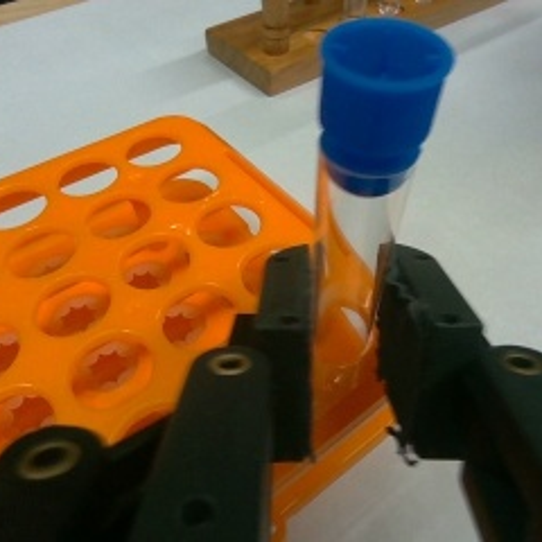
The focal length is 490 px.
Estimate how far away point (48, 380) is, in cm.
10.5
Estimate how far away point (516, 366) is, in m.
0.07
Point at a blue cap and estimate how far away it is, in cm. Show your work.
Location: (389, 57)
Opposite edges: (321, 98), (436, 98)
Apparent size = 436 - 321 = 115 px
Real size ≈ 1.2 cm
Depth = focal length × real size / apparent size = 490 × 1.2 / 115 = 5.1 cm
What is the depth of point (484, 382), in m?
0.07
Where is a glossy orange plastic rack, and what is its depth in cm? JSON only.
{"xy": [25, 308], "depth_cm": 11.7}
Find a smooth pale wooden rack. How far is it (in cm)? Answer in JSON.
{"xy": [265, 44], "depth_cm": 26.7}
